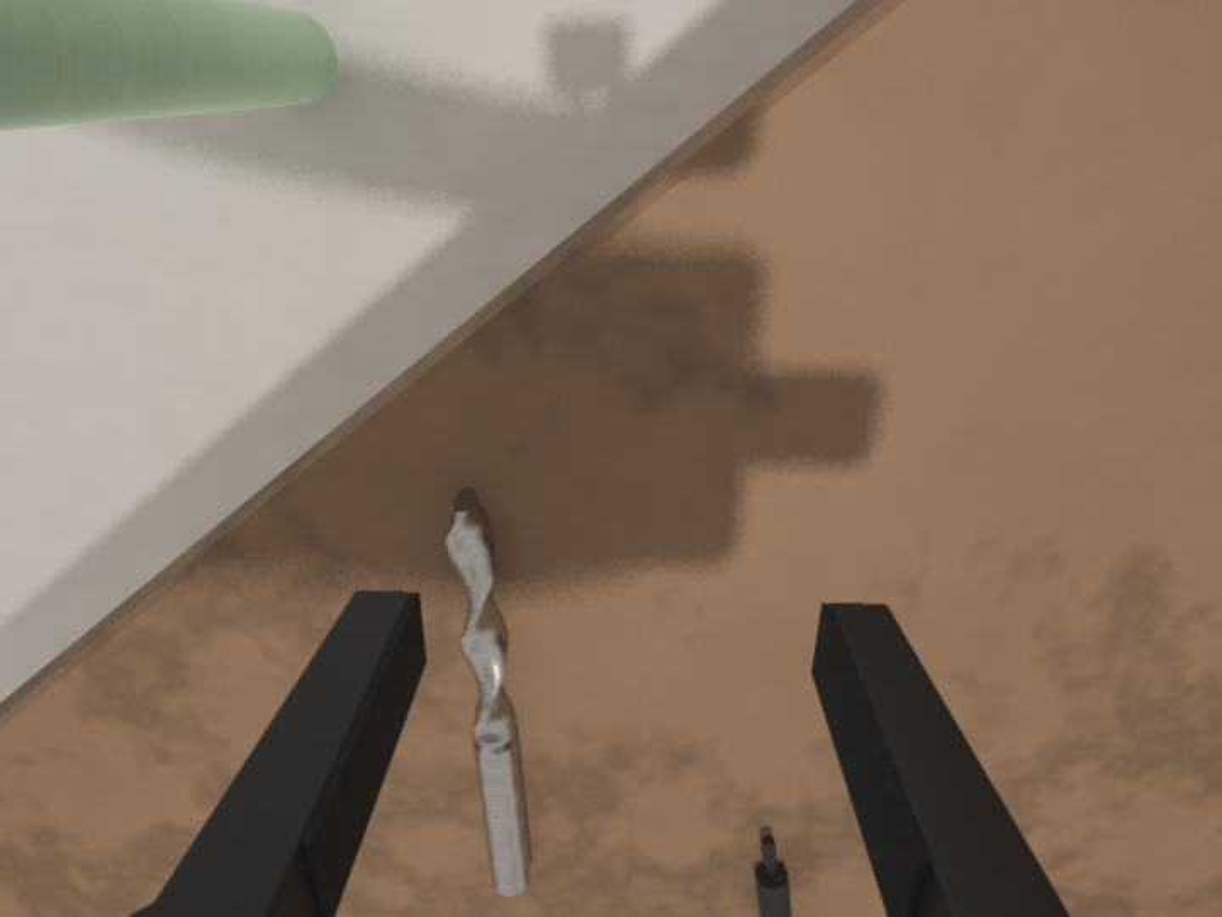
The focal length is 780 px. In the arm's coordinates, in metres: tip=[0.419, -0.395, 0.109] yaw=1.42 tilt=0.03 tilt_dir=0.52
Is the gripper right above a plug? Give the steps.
Plug: pixel (773, 883)
Going straight down, the gripper lands at: (618, 396)
Error right in the image ≈ 0.044 m
Error up in the image ≈ -0.136 m
Image right, in the arm's axes = (cos(yaw), sin(yaw)) = (cos(1.42), sin(1.42)) = (0.150, 0.989)
Image up, in the arm's axes = (-sin(yaw), cos(yaw)) = (-0.989, 0.150)
Move = error right × image right + error up × image up = 0.044 × (0.150, 0.989) + (-0.136) × (-0.989, 0.150) = (0.141, 0.023) m
New position = tip + move = (0.419, -0.395) + (0.141, 0.023) = (0.560, -0.372) m
Length of the move = √(0.141² + 0.023²) = 0.143 m
Lined up (within 0.02 m)? 0.143 ≥ 0.02, so no
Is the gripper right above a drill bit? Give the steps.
Drill bit: pixel (494, 705)
Going straight down, the gripper lands at: (618, 396)
Error right in the image ≈ -0.027 m
Error up in the image ≈ -0.073 m
Image right, in the arm's axes = (cos(yaw), sin(yaw)) = (cos(1.42), sin(1.42)) = (0.150, 0.989)
Image up, in the arm's axes = (-sin(yaw), cos(yaw)) = (-0.989, 0.150)
Move = error right × image right + error up × image up = -0.027 × (0.150, 0.989) + (-0.073) × (-0.989, 0.150) = (0.068, -0.038) m
New position = tip + move = (0.419, -0.395) + (0.068, -0.038) = (0.487, -0.433) m
Length of the move = √(0.068² + (-0.038)²) = 0.078 m
Lined up (within 0.02 m)? 0.078 ≥ 0.02, so no
